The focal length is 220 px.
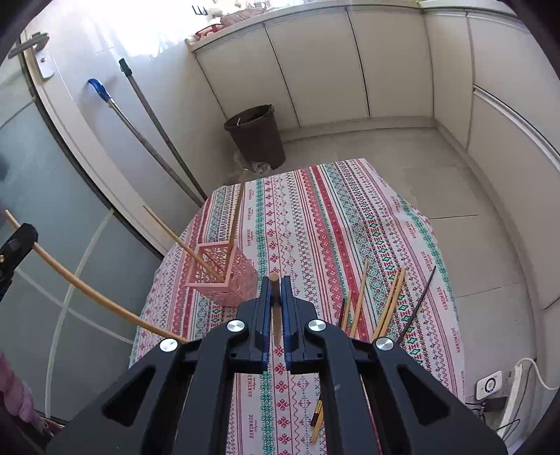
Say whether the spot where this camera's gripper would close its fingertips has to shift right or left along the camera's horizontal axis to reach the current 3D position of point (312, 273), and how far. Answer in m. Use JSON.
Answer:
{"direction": "right", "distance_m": 0.060}

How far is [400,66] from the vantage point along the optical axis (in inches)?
27.68

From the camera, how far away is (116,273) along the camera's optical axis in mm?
400

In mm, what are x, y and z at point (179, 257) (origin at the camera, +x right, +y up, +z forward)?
(-240, -64, 496)

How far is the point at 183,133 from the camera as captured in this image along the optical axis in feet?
2.645

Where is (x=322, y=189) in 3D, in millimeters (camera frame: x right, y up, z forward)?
(104, 94, 474)

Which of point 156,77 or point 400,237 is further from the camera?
point 156,77

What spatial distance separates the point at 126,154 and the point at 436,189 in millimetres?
1123

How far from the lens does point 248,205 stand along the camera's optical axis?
519 mm

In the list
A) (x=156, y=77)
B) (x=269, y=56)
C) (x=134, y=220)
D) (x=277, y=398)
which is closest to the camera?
(x=277, y=398)

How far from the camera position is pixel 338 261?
35.7 cm

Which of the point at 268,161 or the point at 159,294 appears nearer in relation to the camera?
the point at 159,294

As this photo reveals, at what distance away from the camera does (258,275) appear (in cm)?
39.3

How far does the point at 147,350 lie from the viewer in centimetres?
34.6

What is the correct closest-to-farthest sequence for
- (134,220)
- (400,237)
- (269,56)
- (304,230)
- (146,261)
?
(400,237)
(304,230)
(134,220)
(146,261)
(269,56)

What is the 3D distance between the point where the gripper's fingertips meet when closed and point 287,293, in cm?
2.6

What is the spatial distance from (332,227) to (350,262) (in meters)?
0.078

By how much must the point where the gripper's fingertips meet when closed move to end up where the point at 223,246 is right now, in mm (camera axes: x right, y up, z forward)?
(-83, 13, 200)

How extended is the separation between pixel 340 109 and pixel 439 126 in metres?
0.600

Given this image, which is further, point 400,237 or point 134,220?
point 134,220

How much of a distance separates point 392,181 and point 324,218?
56.6cm

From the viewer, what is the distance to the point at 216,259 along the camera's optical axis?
35.3cm

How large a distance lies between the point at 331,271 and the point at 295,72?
100.8 cm

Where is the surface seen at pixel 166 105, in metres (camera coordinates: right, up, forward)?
(-0.451, 0.516, 0.687)

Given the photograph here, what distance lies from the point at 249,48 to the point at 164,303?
113.8cm

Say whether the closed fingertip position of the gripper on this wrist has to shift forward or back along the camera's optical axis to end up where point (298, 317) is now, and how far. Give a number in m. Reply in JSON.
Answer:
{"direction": "back", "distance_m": 0.042}

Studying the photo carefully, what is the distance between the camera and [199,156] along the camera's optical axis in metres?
0.906
